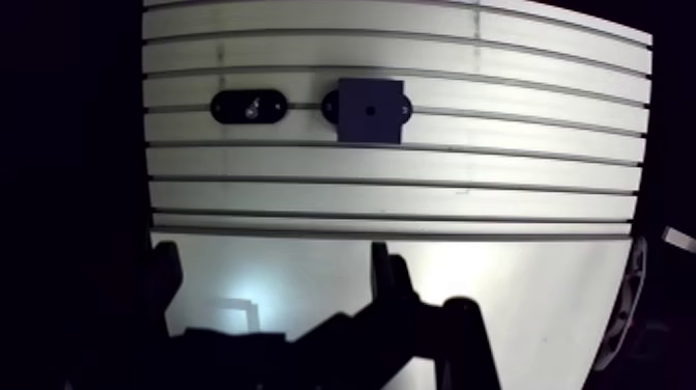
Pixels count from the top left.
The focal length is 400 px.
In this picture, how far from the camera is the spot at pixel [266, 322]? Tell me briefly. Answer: Close to 59.4 centimetres.
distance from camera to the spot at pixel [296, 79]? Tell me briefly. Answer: I'd estimate 50.3 centimetres.
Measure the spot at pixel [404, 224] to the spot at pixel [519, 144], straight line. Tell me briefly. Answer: They're about 20.4 centimetres apart.
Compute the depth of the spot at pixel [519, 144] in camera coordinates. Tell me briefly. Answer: About 52.5 centimetres.
